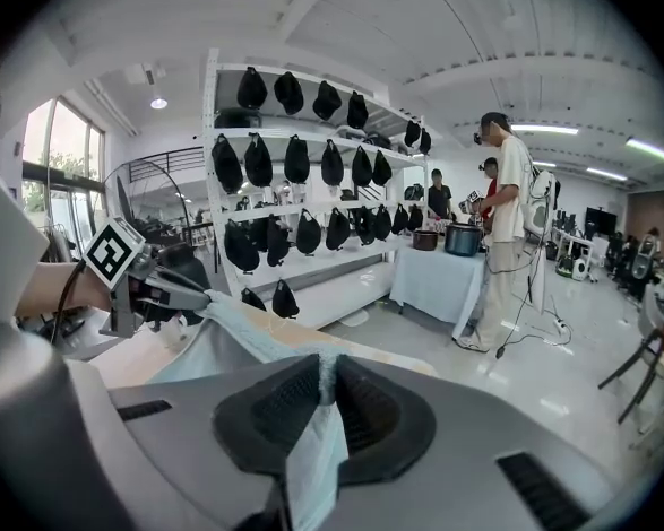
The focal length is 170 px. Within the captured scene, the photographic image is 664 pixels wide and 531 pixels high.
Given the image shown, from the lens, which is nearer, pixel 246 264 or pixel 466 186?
pixel 246 264

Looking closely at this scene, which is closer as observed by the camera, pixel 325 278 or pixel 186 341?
pixel 186 341

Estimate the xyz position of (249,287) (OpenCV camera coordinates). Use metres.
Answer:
(-0.455, 0.120, 0.879)

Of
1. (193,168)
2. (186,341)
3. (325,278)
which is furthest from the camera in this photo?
(193,168)

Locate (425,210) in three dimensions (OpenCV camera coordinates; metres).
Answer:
(1.041, -0.613, 1.723)

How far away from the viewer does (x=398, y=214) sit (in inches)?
56.62

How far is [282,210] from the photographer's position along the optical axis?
2.944ft

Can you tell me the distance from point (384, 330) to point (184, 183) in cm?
694.0

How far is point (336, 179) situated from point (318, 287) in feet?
3.796

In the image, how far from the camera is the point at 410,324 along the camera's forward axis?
138.4 centimetres

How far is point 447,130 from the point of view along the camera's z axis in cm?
281.0

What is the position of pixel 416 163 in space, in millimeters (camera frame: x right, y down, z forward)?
(879, -1066, 1526)

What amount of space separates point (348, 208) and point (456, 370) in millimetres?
1337

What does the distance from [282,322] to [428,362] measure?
112.8 cm

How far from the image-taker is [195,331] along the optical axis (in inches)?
14.15

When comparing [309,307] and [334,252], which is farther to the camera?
[309,307]

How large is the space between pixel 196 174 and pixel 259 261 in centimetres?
638.6

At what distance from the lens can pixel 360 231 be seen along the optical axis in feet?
4.091

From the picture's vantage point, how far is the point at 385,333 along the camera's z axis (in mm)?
1321

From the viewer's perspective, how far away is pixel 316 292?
1746mm

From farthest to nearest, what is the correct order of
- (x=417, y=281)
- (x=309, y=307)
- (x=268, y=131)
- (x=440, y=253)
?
(x=309, y=307) → (x=417, y=281) → (x=440, y=253) → (x=268, y=131)

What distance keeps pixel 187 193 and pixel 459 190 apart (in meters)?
8.289

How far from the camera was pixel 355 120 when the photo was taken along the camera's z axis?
38.77 inches
